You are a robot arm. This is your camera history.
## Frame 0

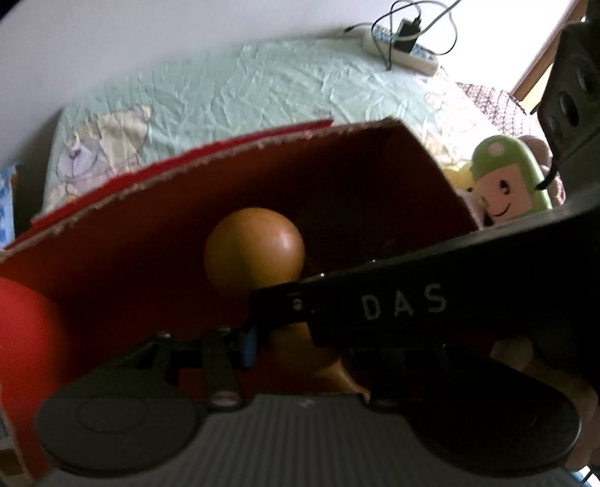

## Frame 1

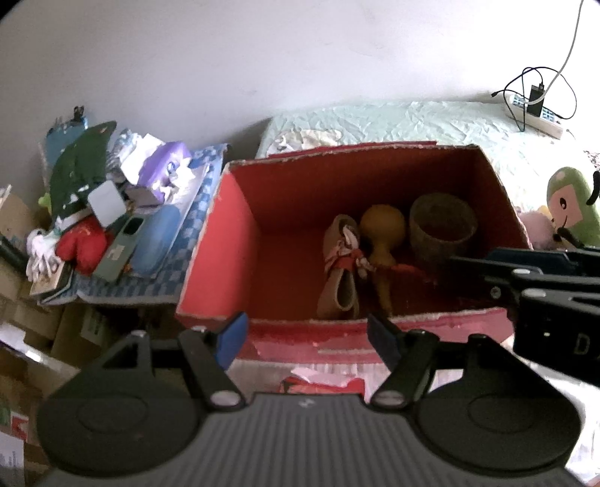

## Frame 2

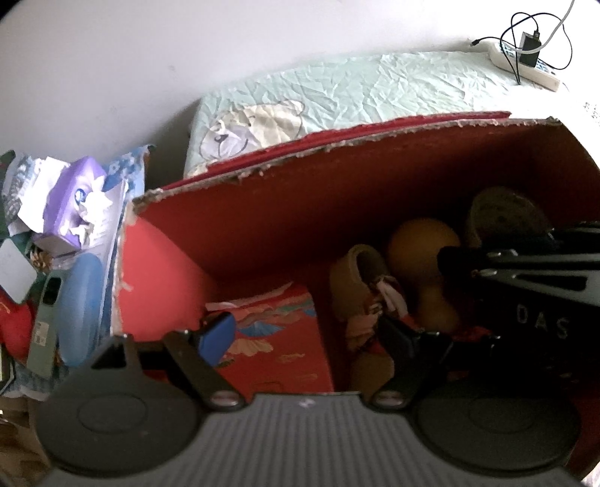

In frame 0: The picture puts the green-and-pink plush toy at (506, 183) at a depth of eight inches.
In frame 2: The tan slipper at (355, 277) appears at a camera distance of eight inches.
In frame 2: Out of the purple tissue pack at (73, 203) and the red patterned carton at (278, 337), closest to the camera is the red patterned carton.
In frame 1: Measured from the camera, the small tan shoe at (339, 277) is twelve inches away.
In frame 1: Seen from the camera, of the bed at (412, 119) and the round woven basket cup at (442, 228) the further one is the bed.
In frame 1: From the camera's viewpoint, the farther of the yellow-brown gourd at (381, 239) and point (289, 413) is the yellow-brown gourd at (381, 239).
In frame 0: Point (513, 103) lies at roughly twenty-nine inches from the camera.
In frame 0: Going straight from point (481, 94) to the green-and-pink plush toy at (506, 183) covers thirty inches.
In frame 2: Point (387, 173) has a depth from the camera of six inches.
